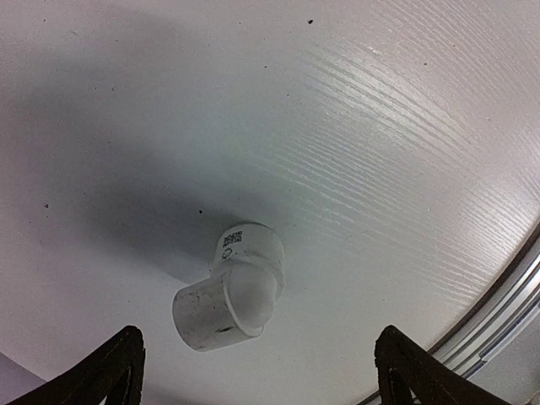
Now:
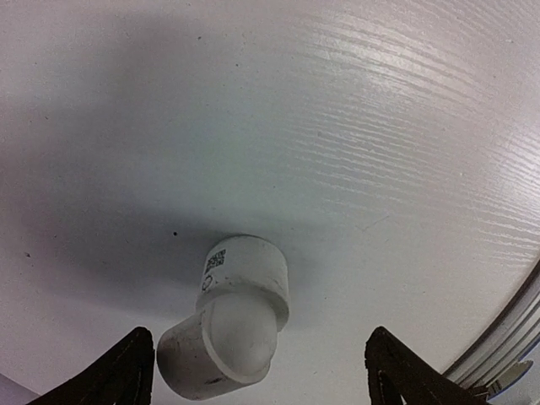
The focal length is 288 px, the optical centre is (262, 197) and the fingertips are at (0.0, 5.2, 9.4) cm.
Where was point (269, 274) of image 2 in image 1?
[276, 255]
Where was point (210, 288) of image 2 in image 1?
[230, 257]
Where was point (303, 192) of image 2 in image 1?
[310, 199]
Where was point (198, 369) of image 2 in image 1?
[213, 318]
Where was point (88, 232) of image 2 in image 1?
[118, 196]
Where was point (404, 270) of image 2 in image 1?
[371, 276]
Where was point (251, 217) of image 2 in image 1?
[266, 210]
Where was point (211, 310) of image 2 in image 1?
[229, 274]
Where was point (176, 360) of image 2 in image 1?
[193, 311]
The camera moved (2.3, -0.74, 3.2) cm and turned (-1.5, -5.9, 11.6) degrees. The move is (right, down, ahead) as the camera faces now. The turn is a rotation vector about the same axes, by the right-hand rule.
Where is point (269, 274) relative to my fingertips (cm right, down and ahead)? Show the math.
In image 1: (276, 255)
Lens distortion: small
Corrected for the turn = (276, 255) rotated by (1.5, 5.9, -11.6) degrees = (316, 241)
Disparity in x = 316 - 269 = 47 px
Pixels from centre = 316 - 262 = 54 px
Depth = (focal length * move right - pixels from centre * move ahead) / disparity = (288 * 2.3 - 54 * 3.2) / 47 = (662.4 - 172.8) / 47 = 489.6 / 47 = 10.4 cm
Right of the camera = (x - centre x) * depth / focal length = (269 - 262) * 10.4 / 288 = 0.3 cm
Down from the camera = (y - centre y) * depth / focal length = (274 - 197) * 10.4 / 288 = 2.8 cm
From the fingertips = (right, down, depth) - fingertips = (0.3, 2.8, 10.4) - (0.0, 5.2, 9.4) = (0.3, -2.4, 1.0) cm
Between the fingers? no
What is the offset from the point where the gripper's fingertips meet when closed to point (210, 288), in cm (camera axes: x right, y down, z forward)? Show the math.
In image 1: (230, 257)
Lens distortion: small
Corrected for the turn = (230, 257) rotated by (1.5, 5.9, -11.6) degrees = (271, 251)
Disparity in x = 271 - 210 = 61 px
Pixels from centre = 271 - 262 = 9 px
Depth = (focal length * move right - pixels from centre * move ahead) / disparity = (288 * 2.3 - 9 * 3.2) / 61 = (662.4 - 28.8) / 61 = 633.6 / 61 = 10.4 cm
Right of the camera ≈ -2.0 cm
Down from the camera ≈ 3.5 cm
From the fingertips = (right, down, depth) - fingertips = (-2.0, 3.5, 10.4) - (0.0, 5.2, 9.4) = (-2.0, -1.7, 1.0) cm
Between the fingers? no
